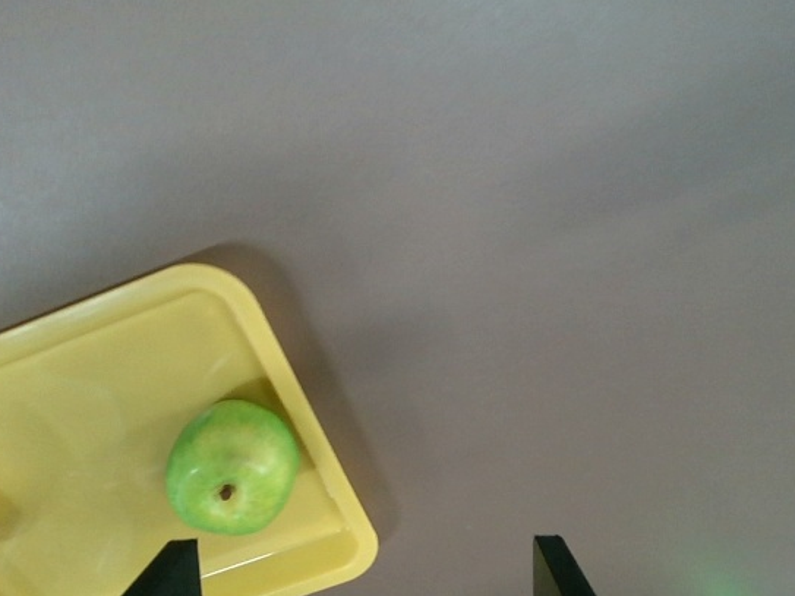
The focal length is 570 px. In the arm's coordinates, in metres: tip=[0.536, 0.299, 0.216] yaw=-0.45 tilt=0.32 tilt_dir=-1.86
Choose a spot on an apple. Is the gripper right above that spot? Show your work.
Apple: at (233, 466)
Going straight down, the gripper lands at: (365, 292)
Gap right in the picture ≈ -0.079 m
Gap up in the picture ≈ -0.078 m
Picture right, in the arm's axes = (cos(yaw), sin(yaw)) = (cos(-0.45), sin(-0.45)) = (0.900, -0.435)
Picture up, in the arm's axes = (-sin(yaw), cos(yaw)) = (0.435, 0.900)
Move = gap right × picture right + gap up × picture up = -0.079 × (0.900, -0.435) + (-0.078) × (0.435, 0.900) = (-0.105, -0.036) m
Target = tip + move = (0.536, 0.299) + (-0.105, -0.036) = (0.431, 0.263) m
Distance to move = √((-0.105)² + (-0.036)²) = 0.111 m
Lined up (within 0.02 m)? 0.111 ≥ 0.02, so no
